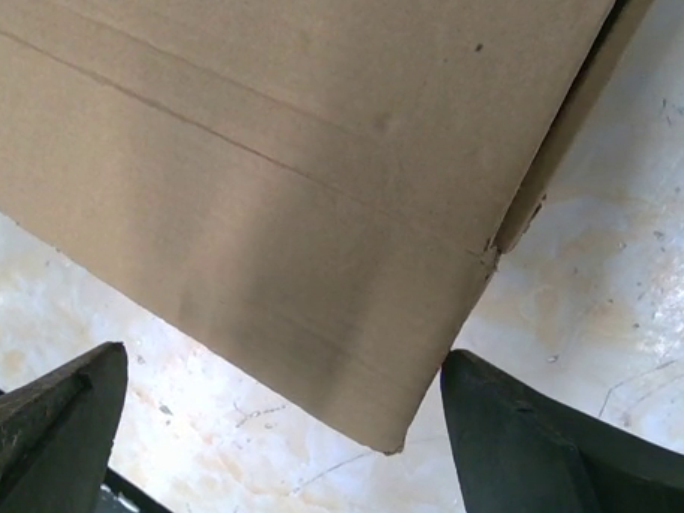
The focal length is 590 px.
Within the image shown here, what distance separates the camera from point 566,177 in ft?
0.61

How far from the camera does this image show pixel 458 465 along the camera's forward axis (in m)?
0.14

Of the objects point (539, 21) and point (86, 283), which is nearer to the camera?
point (539, 21)

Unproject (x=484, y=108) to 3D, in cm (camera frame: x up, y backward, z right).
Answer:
(2.7, -11.1, 2.6)

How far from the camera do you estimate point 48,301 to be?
297 mm

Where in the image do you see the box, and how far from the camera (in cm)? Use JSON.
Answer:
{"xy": [231, 69], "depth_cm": 13.2}

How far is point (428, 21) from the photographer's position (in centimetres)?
11.2

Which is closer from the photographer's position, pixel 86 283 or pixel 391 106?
pixel 391 106

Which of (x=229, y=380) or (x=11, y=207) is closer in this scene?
(x=11, y=207)

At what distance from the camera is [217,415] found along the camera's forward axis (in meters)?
0.27

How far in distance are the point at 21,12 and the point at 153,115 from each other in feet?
0.17

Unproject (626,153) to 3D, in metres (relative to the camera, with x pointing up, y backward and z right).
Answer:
(0.030, -0.177, 0.082)

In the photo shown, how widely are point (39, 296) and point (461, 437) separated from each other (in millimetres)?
252

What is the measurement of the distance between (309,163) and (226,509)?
226mm

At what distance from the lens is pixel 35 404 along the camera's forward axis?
0.306 ft

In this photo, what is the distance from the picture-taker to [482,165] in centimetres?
11.4

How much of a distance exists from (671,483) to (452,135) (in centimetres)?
7.0

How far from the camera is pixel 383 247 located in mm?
127
